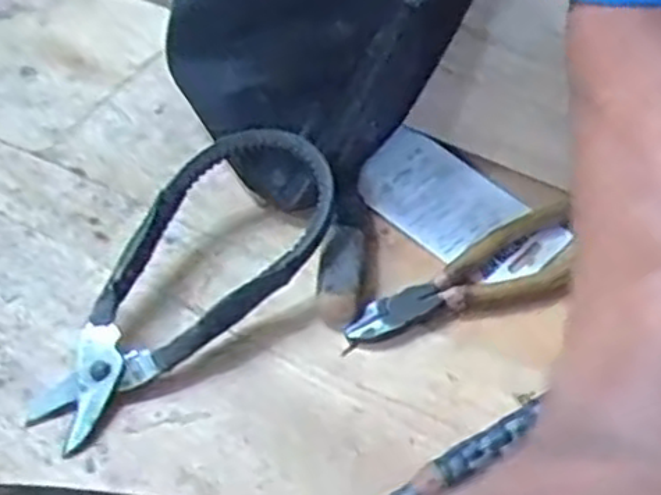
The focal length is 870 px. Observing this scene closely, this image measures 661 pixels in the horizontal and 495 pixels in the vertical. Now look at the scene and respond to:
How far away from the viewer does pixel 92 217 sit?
1.808 feet

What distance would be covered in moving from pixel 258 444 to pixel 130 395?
0.07m

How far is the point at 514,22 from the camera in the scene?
52.6 cm

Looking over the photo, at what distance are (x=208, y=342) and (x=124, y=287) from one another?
0.06m

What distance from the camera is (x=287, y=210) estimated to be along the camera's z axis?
1.801ft

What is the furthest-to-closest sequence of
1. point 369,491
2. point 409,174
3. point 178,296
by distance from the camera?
point 409,174 > point 178,296 > point 369,491

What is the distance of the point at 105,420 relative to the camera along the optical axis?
45.8 centimetres

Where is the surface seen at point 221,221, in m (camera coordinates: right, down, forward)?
(-0.068, -0.016, 0.547)

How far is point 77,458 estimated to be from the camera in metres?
0.45

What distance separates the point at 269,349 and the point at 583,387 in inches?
11.14

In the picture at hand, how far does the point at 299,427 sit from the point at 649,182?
0.828 feet

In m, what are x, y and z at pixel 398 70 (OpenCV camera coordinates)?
(0.041, -0.107, 0.527)

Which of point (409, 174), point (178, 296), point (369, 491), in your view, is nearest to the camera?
point (369, 491)

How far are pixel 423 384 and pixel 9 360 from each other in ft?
0.76

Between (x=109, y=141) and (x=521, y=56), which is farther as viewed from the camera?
(x=109, y=141)

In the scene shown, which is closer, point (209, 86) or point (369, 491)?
point (369, 491)

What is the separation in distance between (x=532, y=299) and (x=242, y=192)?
0.19 meters

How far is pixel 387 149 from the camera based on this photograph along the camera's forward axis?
556 millimetres

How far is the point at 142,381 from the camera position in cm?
46.8

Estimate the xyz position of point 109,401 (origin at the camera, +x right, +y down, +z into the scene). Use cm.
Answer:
(-11.7, 8.1, 46.2)

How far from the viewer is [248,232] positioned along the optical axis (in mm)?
538

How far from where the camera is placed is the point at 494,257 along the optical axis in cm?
52.4

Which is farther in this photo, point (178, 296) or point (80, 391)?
point (178, 296)
